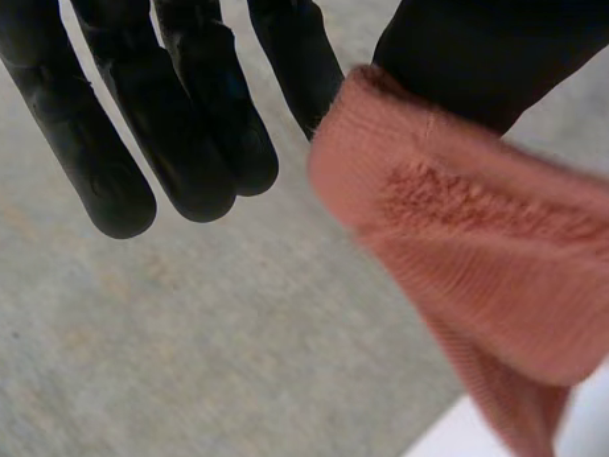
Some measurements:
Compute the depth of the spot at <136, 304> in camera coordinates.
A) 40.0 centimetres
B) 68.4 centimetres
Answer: B
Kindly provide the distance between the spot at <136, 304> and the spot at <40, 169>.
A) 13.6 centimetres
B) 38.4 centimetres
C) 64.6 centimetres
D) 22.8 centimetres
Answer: D
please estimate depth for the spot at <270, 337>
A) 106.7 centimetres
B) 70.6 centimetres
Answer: B
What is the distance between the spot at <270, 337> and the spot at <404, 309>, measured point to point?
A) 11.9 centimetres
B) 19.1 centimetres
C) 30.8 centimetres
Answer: B
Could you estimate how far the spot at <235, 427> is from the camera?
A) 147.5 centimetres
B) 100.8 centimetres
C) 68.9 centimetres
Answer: C
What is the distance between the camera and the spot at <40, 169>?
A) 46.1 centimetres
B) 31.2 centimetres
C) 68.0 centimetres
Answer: C
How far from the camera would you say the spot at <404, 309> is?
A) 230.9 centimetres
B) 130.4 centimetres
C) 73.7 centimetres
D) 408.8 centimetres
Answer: C
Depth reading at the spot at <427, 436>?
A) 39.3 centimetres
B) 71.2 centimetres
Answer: B
